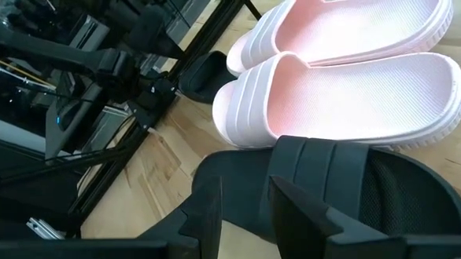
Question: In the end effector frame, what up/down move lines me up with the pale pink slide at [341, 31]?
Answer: Up: 7.0 cm.

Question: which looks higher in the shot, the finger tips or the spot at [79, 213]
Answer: The finger tips.

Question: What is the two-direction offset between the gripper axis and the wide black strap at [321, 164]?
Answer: Right: 6.0 cm, down: 2.6 cm.

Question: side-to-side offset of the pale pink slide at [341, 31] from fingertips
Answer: Right: 11.1 cm.

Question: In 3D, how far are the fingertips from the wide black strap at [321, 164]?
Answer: 9.8 cm.

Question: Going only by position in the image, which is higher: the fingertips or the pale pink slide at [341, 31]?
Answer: The pale pink slide at [341, 31].

